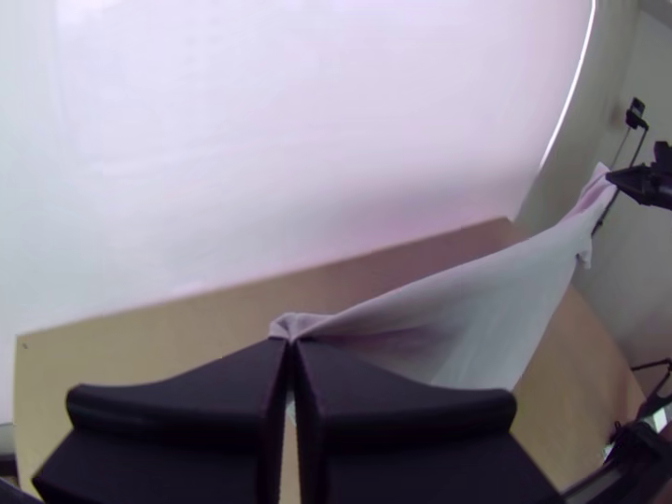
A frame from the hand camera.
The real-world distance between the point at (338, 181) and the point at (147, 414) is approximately 498mm.
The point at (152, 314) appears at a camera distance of 435mm.
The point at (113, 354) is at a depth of 367mm.
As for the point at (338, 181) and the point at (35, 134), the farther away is the point at (338, 181).
